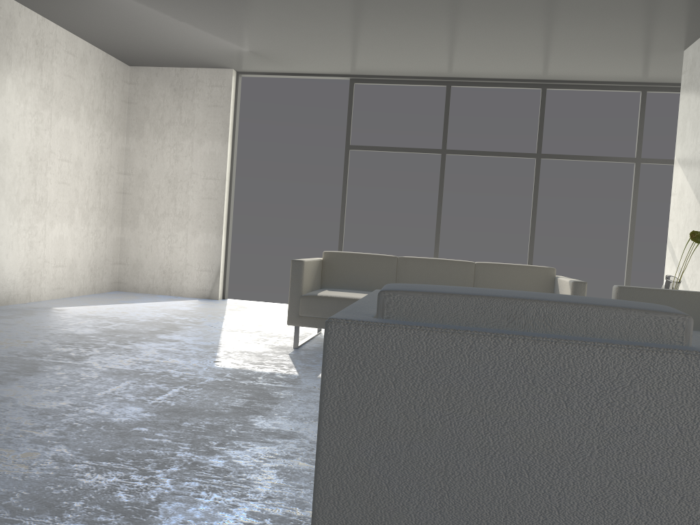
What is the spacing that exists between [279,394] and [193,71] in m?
4.81

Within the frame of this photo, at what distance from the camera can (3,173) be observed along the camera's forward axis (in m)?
4.95

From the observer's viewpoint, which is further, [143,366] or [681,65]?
[681,65]

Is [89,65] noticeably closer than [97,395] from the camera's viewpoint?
No

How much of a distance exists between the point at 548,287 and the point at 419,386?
3.48 m

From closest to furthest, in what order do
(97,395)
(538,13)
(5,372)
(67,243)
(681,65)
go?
(97,395) < (5,372) < (538,13) < (681,65) < (67,243)

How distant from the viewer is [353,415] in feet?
3.66

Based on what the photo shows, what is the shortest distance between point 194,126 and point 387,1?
2.97m

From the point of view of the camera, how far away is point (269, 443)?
2.16m

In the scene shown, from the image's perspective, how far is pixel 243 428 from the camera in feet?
7.58

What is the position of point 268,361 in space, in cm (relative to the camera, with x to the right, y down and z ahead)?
(-48, 58, 357)

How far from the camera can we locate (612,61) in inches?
212

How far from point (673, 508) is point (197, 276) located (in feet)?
19.8

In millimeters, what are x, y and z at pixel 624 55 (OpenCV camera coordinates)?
(2358, -1782, 5208)

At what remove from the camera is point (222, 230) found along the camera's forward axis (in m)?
6.58

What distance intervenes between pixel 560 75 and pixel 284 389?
4536mm

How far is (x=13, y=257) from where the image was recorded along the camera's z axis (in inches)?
202

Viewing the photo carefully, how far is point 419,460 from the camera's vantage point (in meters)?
1.10

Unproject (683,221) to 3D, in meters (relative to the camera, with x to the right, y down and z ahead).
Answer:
(2.61, -0.32, 4.74)

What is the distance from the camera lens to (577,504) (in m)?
1.06

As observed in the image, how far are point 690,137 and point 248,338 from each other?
3.73 m

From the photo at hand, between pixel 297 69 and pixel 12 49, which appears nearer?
pixel 12 49

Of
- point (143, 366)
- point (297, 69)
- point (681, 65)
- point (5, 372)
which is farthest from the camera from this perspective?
point (297, 69)
